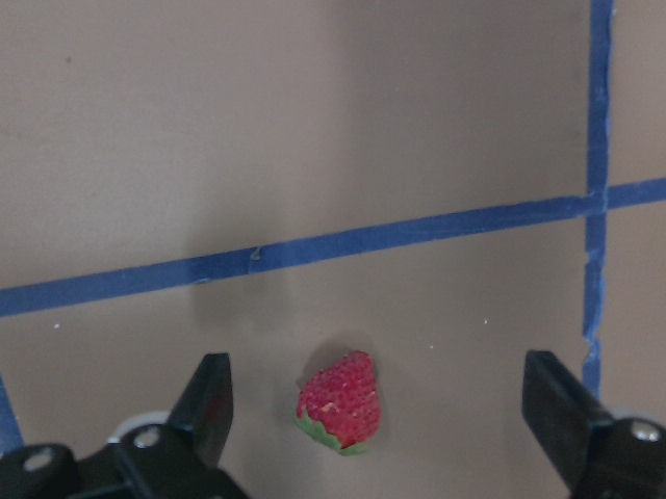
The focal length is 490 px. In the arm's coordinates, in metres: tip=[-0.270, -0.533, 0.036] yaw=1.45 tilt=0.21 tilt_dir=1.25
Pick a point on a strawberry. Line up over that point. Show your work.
Strawberry: at (338, 411)
Spot straight below the gripper: (355, 326)
Error right in the picture ≈ -0.012 m
Error up in the picture ≈ -0.019 m
Picture right, in the arm's axes = (cos(yaw), sin(yaw)) = (cos(1.45), sin(1.45)) = (0.121, 0.993)
Picture up, in the arm's axes = (-sin(yaw), cos(yaw)) = (-0.993, 0.121)
Move = error right × picture right + error up × picture up = -0.012 × (0.121, 0.993) + (-0.019) × (-0.993, 0.121) = (0.017, -0.014) m
Goal = tip + move = (-0.270, -0.533) + (0.017, -0.014) = (-0.253, -0.547) m
Length of the move = √(0.017² + (-0.014)²) = 0.022 m
Lined up before moving (within 0.02 m)? 0.022 ≥ 0.02, so no
